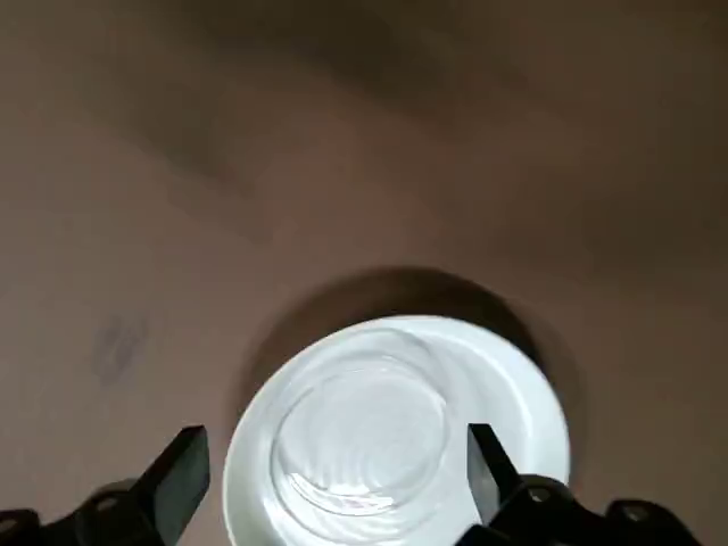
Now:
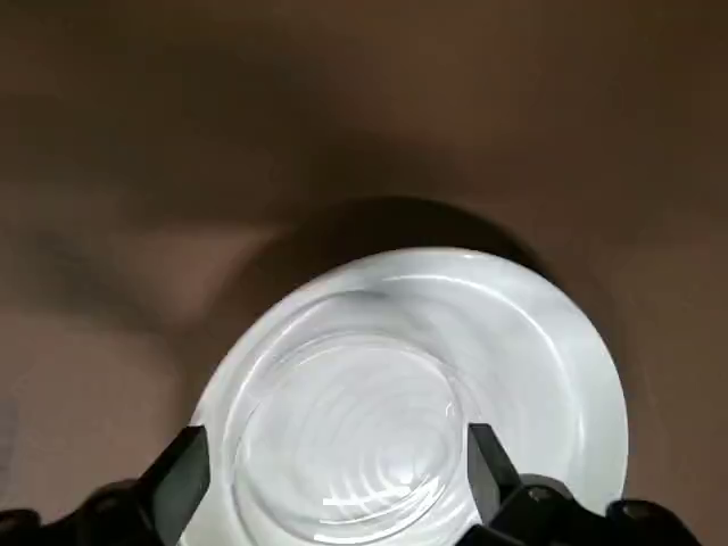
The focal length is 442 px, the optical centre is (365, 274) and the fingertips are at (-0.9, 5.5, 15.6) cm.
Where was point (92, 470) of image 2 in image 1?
[173, 408]
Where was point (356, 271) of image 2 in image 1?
[397, 321]
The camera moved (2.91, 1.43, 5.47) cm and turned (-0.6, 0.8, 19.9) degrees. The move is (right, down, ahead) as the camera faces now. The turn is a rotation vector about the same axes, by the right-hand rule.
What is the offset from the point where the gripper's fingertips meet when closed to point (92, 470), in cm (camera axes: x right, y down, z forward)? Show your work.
In image 1: (173, 408)
Lens distortion: small
Without the rotation = (173, 408) rotated by (0.6, -0.8, -19.9) degrees = (223, 462)
Shift in x = 223 - 92 = 131 px
Pixels from centre = 223 - 365 = -142 px
Depth = (focal length * move right - pixels from centre * move ahead) / shift = (442 * 2.91 - (-142) * 5.47) / 131 = (1286.22 - (-776.74)) / 131 = 2062.96 / 131 = 15.7 cm
Right of the camera ≈ -9.8 cm
Down from the camera ≈ 7.1 cm
From the fingertips = (right, down, depth) - fingertips = (-9.8, 7.1, 15.7) - (-0.9, 5.5, 15.6) = (-8.9, 1.6, 0.1) cm
Is that point where the fingertips would close? no
